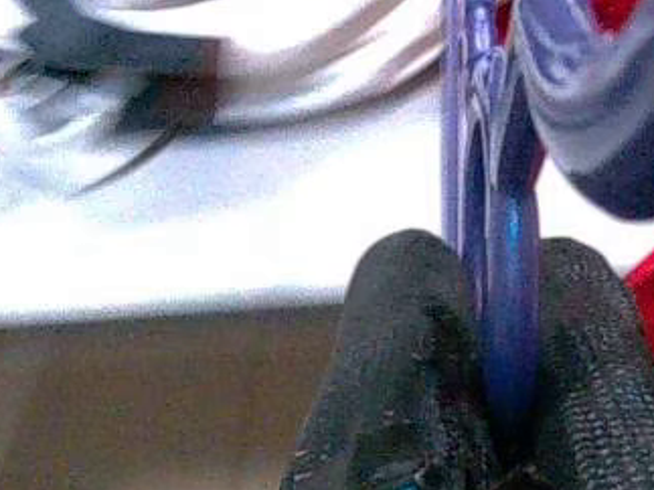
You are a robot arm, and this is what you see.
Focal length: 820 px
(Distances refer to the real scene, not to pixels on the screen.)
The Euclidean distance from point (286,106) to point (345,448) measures 24 cm.
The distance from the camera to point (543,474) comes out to 6 cm.
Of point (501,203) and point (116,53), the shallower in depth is point (501,203).
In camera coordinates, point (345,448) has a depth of 6 cm.
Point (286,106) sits 30 cm from the camera.
